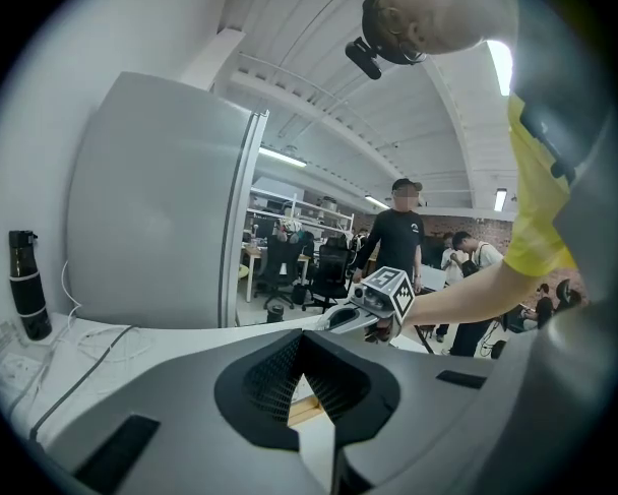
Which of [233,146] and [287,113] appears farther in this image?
[287,113]

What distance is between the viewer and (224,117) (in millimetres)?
364

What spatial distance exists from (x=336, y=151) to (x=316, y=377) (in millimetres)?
3547

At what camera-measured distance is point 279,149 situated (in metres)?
3.143

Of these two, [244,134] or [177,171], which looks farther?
[244,134]

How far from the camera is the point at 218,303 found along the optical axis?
45.7 centimetres

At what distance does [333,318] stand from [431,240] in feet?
15.351

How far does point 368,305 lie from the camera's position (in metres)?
0.245

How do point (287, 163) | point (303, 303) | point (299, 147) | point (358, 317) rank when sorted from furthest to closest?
point (287, 163)
point (299, 147)
point (303, 303)
point (358, 317)

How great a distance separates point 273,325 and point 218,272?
256 mm

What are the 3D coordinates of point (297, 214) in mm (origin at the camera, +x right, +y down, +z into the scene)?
(-298, -837, 3876)

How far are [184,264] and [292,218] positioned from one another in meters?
3.145

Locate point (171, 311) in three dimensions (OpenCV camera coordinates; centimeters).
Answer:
(-42.3, 19.7, 35.3)

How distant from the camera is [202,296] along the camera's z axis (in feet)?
1.382

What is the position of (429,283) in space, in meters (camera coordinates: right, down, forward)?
(1.505, 0.438, 1.616)

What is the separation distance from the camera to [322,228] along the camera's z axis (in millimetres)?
4195

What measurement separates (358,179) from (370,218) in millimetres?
1223

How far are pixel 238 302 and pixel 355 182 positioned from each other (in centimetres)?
421.1

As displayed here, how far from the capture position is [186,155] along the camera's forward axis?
0.325 metres

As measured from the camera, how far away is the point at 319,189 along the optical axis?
14.001 ft

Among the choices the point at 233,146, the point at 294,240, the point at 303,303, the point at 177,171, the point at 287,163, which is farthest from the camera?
the point at 287,163

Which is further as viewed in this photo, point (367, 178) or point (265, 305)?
point (367, 178)

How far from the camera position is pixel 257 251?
2.236 metres
